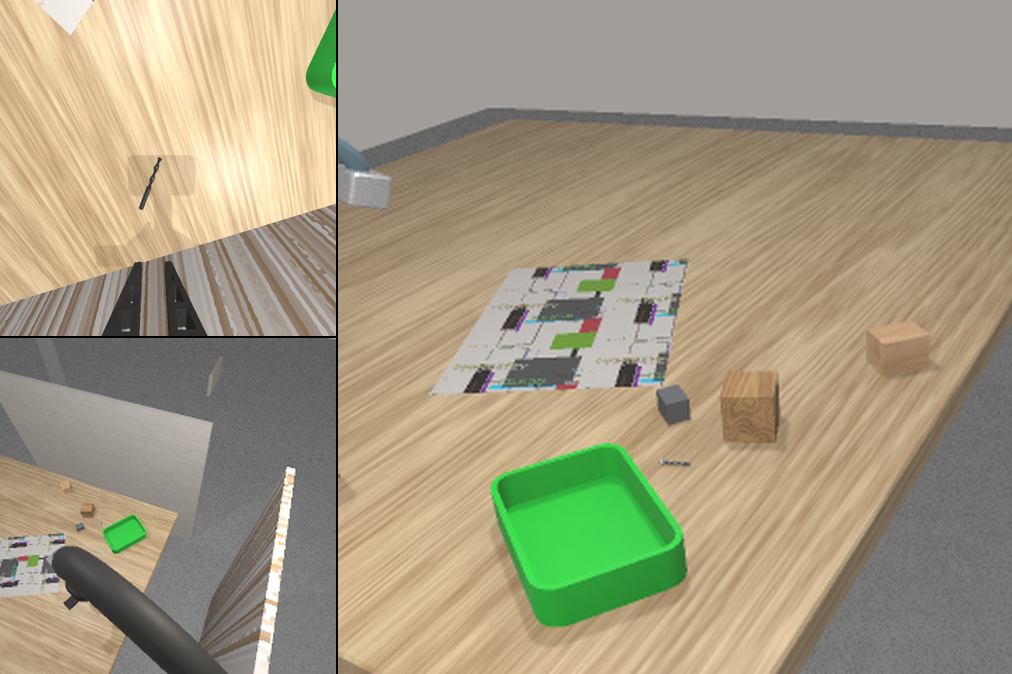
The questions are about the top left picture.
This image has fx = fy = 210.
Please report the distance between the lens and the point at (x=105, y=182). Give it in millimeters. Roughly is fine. Approx. 215 millimeters.
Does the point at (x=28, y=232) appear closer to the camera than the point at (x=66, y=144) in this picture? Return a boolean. False
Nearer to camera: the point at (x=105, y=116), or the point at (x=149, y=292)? The point at (x=105, y=116).
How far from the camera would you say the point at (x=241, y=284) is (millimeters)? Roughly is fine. Approx. 472 millimeters.
